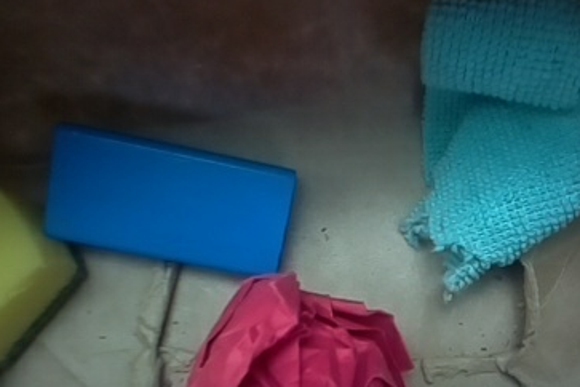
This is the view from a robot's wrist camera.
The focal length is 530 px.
Prompt: Would the blue block at (171, 200) get closer to the centre if the camera's view shifted right?
A: yes B: no
Response: B: no

Prompt: Cutting the print down the middle and keeping only the right piece, would you still have most of the blue block at (171, 200)?
A: no B: yes
Response: A: no

